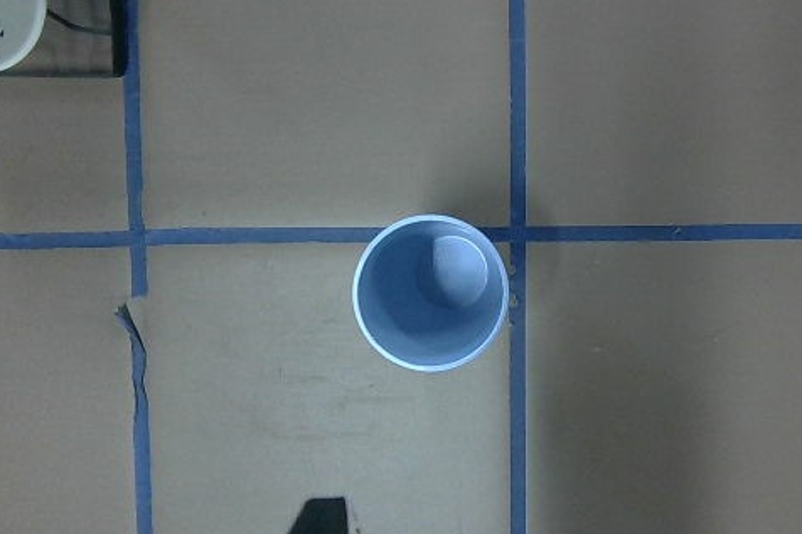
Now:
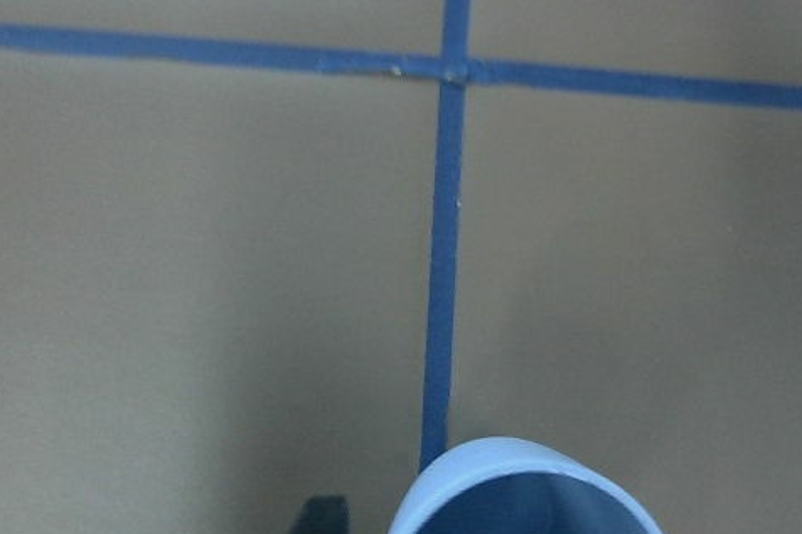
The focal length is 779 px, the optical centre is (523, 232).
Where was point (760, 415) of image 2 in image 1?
out of view
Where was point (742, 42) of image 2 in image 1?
out of view
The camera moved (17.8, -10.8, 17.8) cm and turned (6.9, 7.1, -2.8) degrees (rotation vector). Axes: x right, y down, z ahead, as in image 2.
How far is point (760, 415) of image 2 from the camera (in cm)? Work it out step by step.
Match in image 1: out of view, so can't triangulate
Estimated depth ≈ 35.2 cm
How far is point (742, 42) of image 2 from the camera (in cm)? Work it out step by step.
Match in image 1: out of view, so can't triangulate
Estimated depth ≈ 36.1 cm
